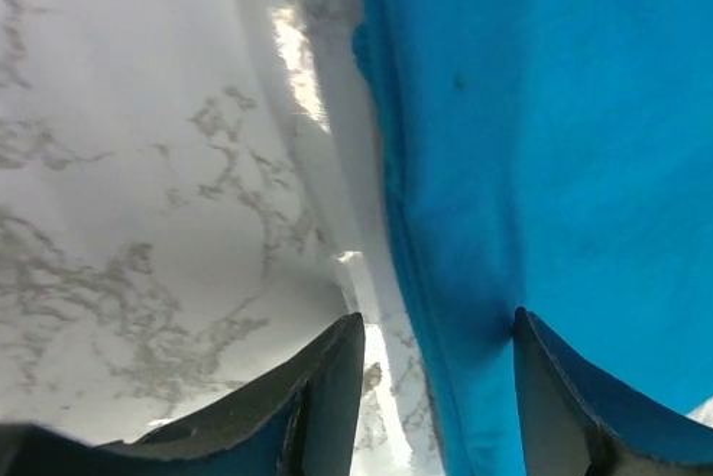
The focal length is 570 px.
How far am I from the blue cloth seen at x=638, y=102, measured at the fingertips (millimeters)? Approximately 84 mm
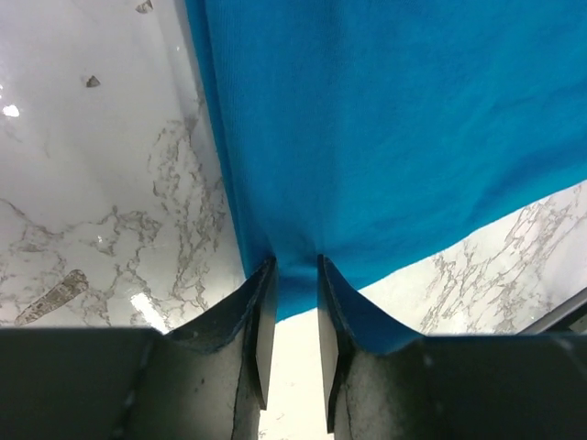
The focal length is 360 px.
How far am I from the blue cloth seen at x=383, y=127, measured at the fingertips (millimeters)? Approximately 66 mm
